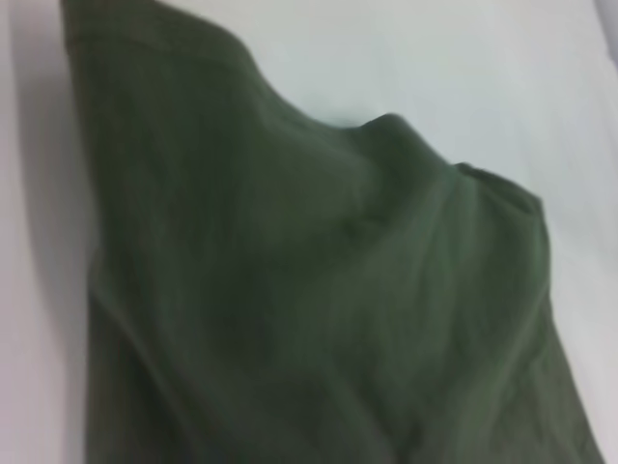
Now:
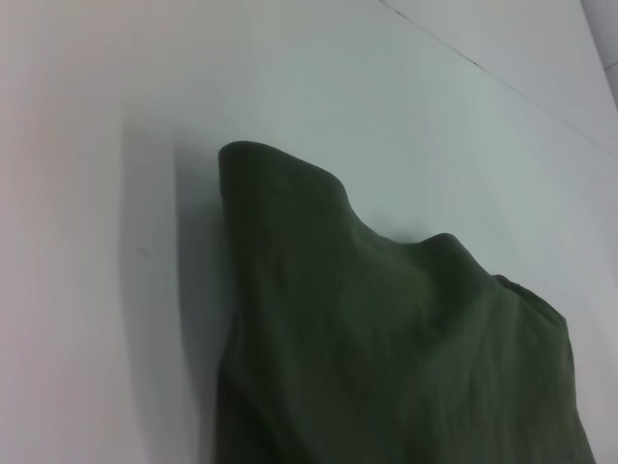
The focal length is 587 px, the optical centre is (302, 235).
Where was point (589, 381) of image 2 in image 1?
[561, 275]
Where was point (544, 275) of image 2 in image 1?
[511, 162]
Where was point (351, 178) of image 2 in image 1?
[274, 49]
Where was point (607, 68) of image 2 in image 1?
out of view
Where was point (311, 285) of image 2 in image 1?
[203, 177]
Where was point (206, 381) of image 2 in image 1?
[68, 311]
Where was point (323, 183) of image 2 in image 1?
[215, 40]
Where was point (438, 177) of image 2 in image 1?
[387, 51]
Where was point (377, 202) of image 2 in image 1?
[309, 80]
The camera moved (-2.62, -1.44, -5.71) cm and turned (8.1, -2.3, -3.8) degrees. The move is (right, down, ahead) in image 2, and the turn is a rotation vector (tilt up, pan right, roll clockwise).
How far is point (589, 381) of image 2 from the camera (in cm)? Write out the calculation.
Same point in image 1: (561, 275)
Lens distortion: small
With the camera's turn undone = (561, 275) rotated by (-8.1, 2.3, 3.8) degrees = (590, 380)
Parallax in x = 590 - 589 = 1 px, too small to triangulate
Depth by eye ≈ 48.5 cm
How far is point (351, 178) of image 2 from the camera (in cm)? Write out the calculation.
Same point in image 1: (274, 49)
Lens distortion: small
With the camera's turn undone = (274, 49) rotated by (-8.1, 2.3, 3.8) degrees = (307, 136)
Parallax in x = 307 - 351 = -44 px
Pixels from centre = 307 - 302 = 5 px
Depth = (focal length × move right - pixels from centre × move ahead) / parallax = (587 × (-2.62) - 5 × (-5.71)) / (-44) = (-1537.94 - (-28.55)) / (-44) = -1509.39 / (-44) = 34.3 cm
